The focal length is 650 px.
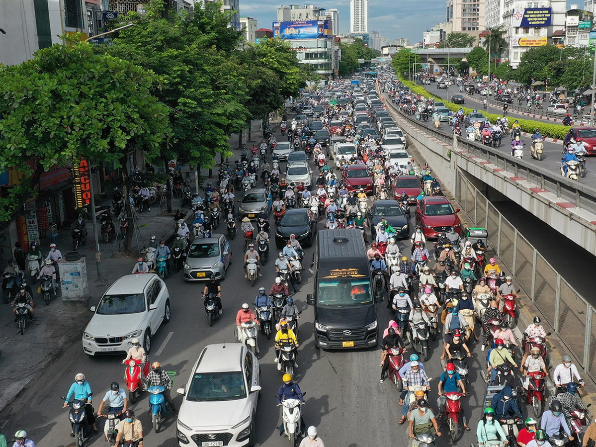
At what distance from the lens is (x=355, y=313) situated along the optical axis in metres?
15.4

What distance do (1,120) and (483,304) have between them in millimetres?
13952

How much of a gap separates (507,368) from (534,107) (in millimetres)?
62695

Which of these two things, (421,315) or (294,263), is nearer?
(421,315)

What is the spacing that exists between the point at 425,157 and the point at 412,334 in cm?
3206

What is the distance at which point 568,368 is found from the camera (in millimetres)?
11885

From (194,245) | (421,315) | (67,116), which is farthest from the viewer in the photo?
(194,245)

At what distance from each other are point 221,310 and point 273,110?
135ft

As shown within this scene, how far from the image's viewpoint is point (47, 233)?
85.8 feet

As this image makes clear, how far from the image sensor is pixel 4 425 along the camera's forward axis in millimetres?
12676

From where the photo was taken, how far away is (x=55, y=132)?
58.9 ft

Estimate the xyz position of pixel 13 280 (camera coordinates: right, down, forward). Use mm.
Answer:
(-8620, 1718, 19292)

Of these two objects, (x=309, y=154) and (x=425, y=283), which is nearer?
(x=425, y=283)

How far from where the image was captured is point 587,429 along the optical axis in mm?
10255

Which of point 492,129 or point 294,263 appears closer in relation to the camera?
point 294,263

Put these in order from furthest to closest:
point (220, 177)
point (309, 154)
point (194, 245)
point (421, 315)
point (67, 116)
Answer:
point (309, 154), point (220, 177), point (194, 245), point (67, 116), point (421, 315)

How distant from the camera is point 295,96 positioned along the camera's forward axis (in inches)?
2794

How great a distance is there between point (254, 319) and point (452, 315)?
4.63m

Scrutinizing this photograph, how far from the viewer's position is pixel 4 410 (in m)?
13.2

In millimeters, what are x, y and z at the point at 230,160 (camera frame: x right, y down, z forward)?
(-5397, -5070, 51664)

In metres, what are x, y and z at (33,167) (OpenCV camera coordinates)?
(-9.79, -2.08, 23.54)

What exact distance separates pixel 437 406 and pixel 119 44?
60.4ft

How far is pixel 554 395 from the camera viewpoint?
39.0 feet
